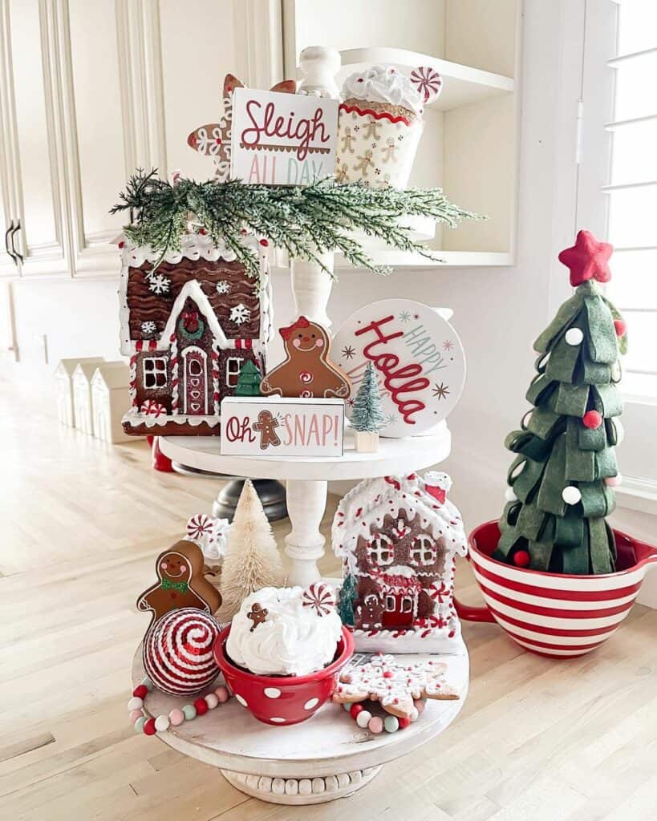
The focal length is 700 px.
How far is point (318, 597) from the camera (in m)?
0.75
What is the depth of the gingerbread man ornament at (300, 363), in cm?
74.3
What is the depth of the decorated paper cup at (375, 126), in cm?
79.1
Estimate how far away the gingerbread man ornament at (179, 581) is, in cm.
84.3
